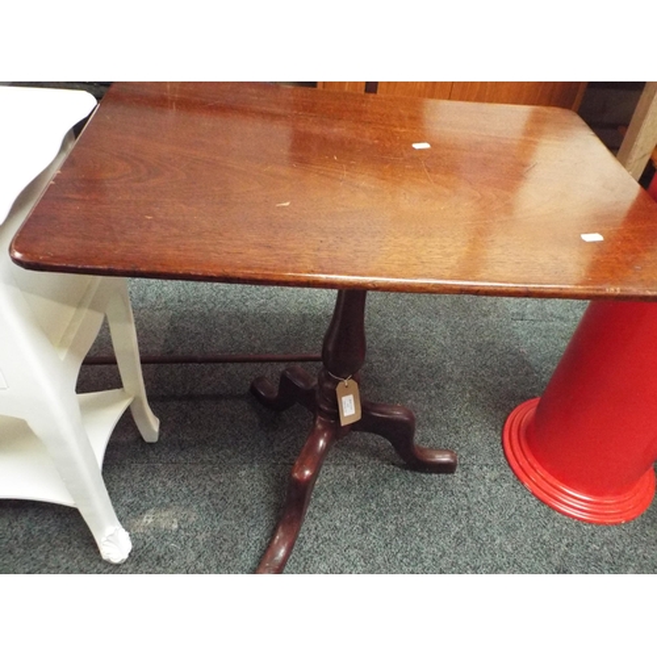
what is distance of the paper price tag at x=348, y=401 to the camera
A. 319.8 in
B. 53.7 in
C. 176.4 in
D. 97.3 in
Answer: B
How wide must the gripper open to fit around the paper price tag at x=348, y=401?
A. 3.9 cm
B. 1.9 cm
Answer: A
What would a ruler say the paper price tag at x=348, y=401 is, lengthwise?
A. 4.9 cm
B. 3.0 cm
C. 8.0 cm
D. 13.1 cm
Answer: C
